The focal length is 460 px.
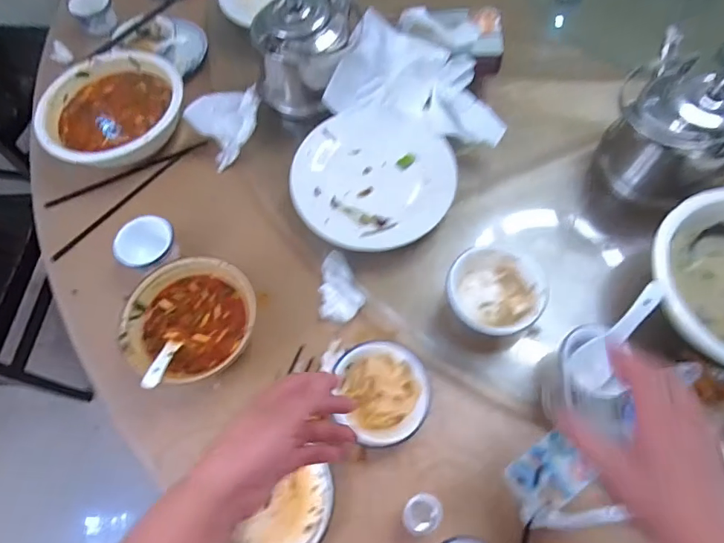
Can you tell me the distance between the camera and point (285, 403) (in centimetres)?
36.0

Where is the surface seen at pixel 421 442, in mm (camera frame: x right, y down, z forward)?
(70, 200, 546)

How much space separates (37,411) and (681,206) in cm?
198.4

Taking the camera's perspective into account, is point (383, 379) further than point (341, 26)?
No

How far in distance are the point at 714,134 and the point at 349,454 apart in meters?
0.55

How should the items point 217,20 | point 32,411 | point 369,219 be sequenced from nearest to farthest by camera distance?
point 369,219 → point 217,20 → point 32,411

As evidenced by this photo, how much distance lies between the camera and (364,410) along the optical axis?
0.54 meters

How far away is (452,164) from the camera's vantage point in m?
0.64

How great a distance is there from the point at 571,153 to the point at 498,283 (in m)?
0.24

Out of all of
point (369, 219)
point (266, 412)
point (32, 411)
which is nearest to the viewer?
point (266, 412)

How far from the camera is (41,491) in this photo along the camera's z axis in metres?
1.78

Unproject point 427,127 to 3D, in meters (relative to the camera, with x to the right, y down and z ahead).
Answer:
(0.094, -0.205, 0.662)

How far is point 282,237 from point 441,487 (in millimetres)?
383

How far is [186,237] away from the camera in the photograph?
664 millimetres

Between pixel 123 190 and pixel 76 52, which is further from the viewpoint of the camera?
pixel 76 52

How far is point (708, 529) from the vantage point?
1.030 ft

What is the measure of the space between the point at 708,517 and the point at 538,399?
0.745ft

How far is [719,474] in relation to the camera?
0.34 metres

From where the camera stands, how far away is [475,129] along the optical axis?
68.3 cm

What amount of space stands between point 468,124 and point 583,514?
516mm

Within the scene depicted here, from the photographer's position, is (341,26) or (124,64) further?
(124,64)

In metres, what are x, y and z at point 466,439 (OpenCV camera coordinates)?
(0.122, 0.196, 0.543)

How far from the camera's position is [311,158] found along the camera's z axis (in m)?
0.65
